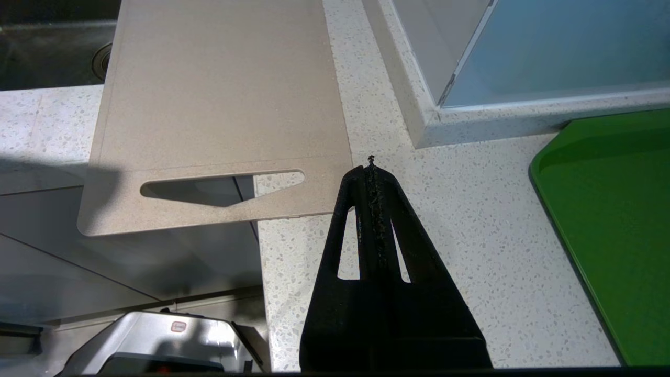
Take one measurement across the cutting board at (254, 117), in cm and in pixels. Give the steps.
Physical size: about 25.3 cm
Opposite edges: (98, 117), (343, 117)
Size in pixels = 343 - 98 = 245 px
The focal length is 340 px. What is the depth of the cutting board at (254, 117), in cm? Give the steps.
Depth = focal length * physical size / size in pixels = 340 * 25.3 / 245 = 35.1 cm
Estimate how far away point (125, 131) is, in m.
0.338
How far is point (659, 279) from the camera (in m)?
0.311
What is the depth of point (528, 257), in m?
0.316
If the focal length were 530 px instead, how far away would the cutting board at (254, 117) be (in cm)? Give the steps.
Depth = focal length * physical size / size in pixels = 530 * 25.3 / 245 = 54.7 cm
